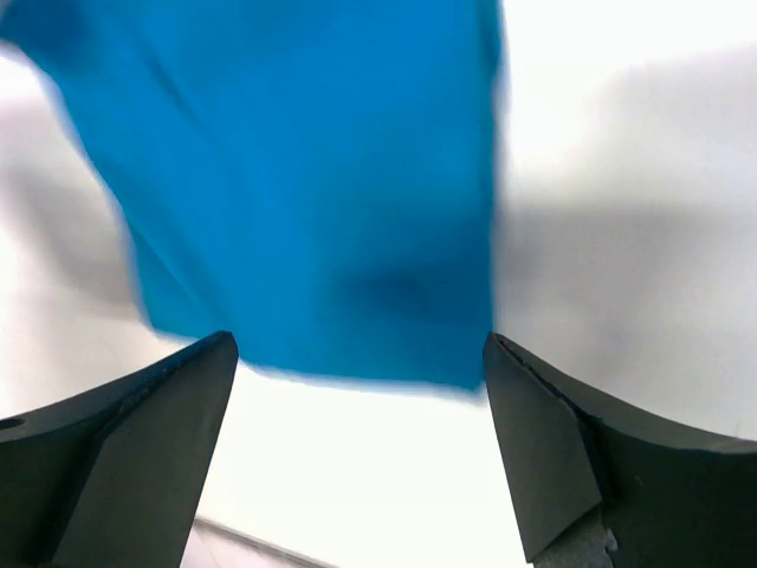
Operator: How far forward of the tool tip is the blue cloth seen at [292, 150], along the tool axis?
Robot: ~9 centimetres.
Operator: Which direction and how far sideways to align the fingertips with the blue cloth?
Robot: Left 3 centimetres.
